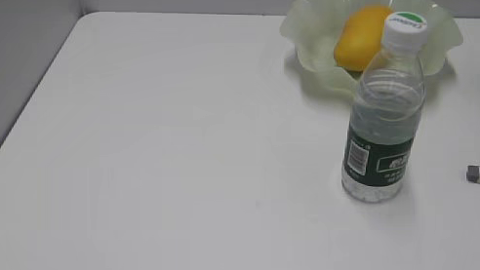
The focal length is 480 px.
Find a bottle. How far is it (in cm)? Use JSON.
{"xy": [387, 104], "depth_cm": 37.8}
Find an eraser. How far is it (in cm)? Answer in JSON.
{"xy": [478, 174], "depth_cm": 47.0}
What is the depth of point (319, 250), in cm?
42.0
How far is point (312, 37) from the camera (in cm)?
61.2
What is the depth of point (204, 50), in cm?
62.9
